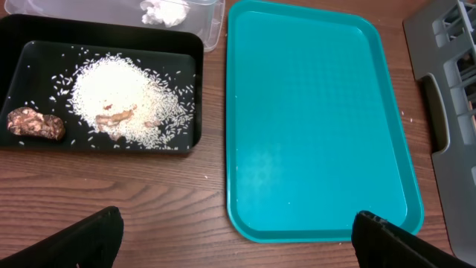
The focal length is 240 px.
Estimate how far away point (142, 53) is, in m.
0.378
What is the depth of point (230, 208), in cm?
31.3
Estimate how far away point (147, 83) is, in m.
0.364
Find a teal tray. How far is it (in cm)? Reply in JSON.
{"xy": [320, 167], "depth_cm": 37.4}
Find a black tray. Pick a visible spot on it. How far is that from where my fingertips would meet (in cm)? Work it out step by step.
Where the fingertips would meet: pixel (236, 221), depth ≈ 9.5 cm
Black tray: pixel (40, 37), depth ≈ 35.0 cm
Ahead = object depth − fingertip depth = 35.0 − 9.5 = 25.5 cm
Right of the fingertips ≈ -29.0 cm
Down from the fingertips ≈ -17.7 cm
Straight-line distance = √(ahead² + right² + down²) = √(25.5² + (-29.0)² + (-17.7)²) = 42.5 cm
